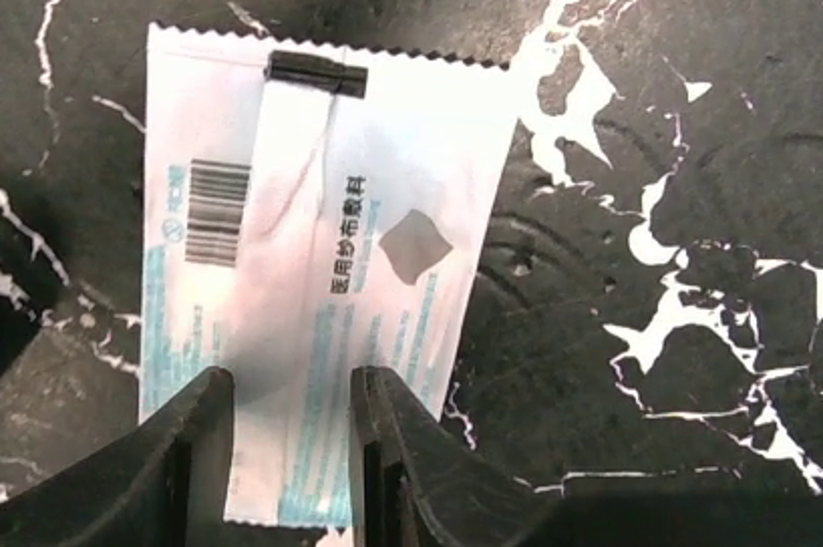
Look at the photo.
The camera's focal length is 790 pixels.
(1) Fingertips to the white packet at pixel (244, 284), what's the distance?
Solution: ~0.8 inches.
